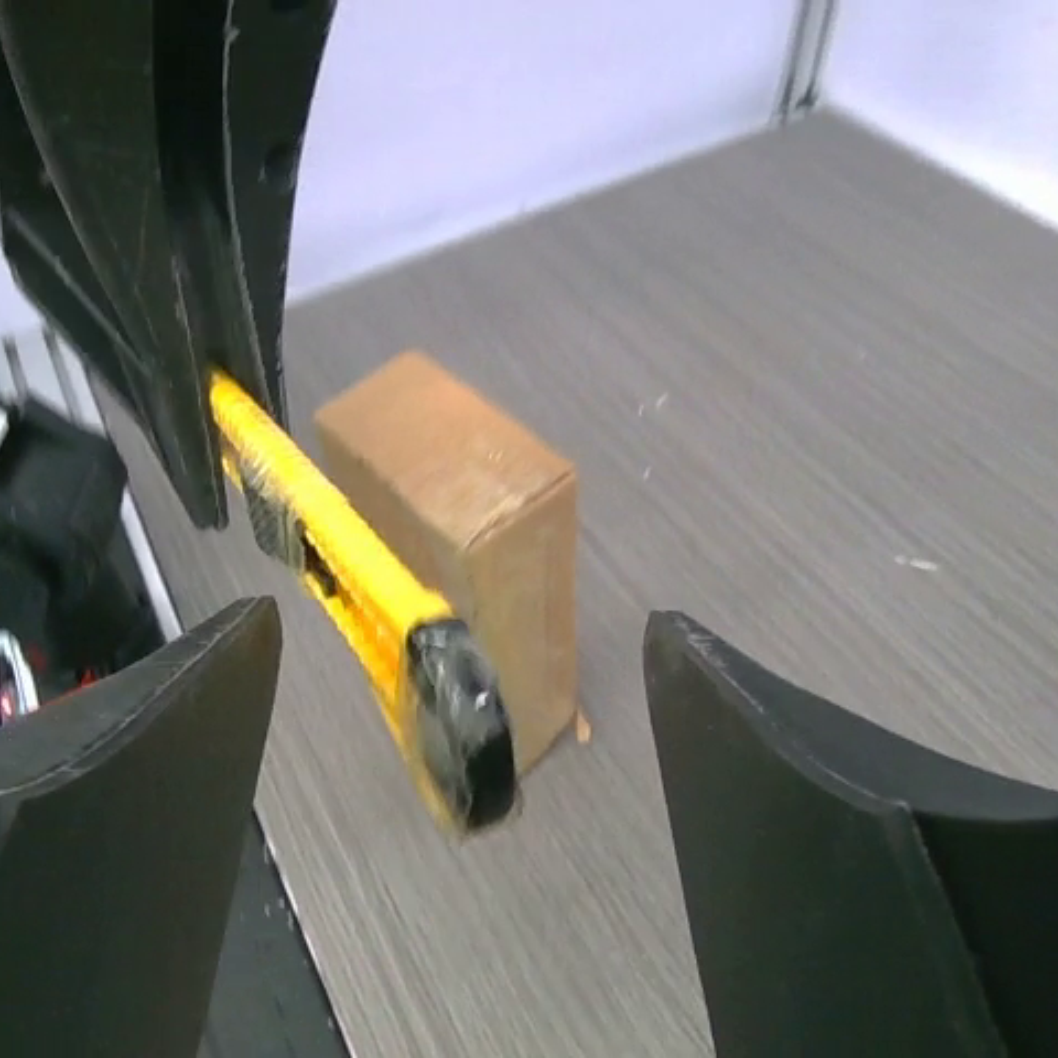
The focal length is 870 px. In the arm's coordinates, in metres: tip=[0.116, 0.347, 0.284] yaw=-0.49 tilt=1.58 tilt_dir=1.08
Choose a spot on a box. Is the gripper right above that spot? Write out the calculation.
Box: pixel (457, 486)
Going straight down, the gripper lands at: (517, 994)
Error right in the picture ≈ -0.010 m
Error up in the picture ≈ 0.116 m
Picture right, in the arm's axes = (cos(yaw), sin(yaw)) = (cos(-0.49), sin(-0.49)) = (0.882, -0.471)
Picture up, in the arm's axes = (-sin(yaw), cos(yaw)) = (0.471, 0.882)
Move = error right × picture right + error up × picture up = -0.010 × (0.882, -0.471) + 0.116 × (0.471, 0.882) = (0.046, 0.107) m
New position = tip + move = (0.116, 0.347) + (0.046, 0.107) = (0.162, 0.454) m
Length of the move = √(0.046² + 0.107²) = 0.116 m
Lined up (within 0.02 m)? 0.116 ≥ 0.02, so no
